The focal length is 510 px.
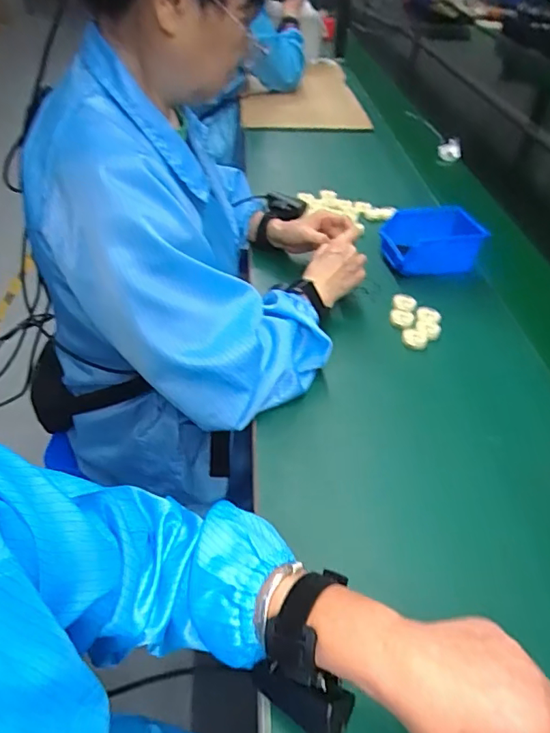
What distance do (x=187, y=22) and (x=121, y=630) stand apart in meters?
0.53

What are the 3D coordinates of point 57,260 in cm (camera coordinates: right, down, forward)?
(-23.7, -11.6, 56.1)

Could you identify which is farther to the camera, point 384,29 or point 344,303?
point 384,29

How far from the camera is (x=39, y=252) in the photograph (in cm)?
58.2

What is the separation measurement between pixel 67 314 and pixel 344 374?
36.6cm

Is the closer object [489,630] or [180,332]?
[489,630]

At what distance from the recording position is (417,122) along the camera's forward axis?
4.693 ft

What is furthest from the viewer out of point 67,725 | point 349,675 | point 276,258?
point 276,258

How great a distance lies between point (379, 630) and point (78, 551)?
0.618 ft

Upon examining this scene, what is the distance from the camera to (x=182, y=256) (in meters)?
0.53

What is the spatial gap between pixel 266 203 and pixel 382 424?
45.0 centimetres

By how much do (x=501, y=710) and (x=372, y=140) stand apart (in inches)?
51.85

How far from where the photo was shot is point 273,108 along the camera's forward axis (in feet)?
4.71

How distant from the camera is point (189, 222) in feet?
1.81

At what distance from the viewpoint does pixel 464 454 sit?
0.58 m

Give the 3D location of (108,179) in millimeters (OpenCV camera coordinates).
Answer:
(-161, -180, 496)

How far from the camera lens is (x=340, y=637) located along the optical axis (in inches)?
12.62

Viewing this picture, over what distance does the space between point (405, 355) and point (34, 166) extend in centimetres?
49.9

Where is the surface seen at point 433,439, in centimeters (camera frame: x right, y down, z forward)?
(18.5, 8.6, 59.9)

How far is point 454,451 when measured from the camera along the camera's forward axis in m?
0.58

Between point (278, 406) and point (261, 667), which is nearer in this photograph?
point (261, 667)

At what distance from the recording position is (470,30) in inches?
88.87

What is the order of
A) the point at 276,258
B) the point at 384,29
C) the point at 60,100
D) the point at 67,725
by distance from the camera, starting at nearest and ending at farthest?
the point at 67,725
the point at 60,100
the point at 276,258
the point at 384,29
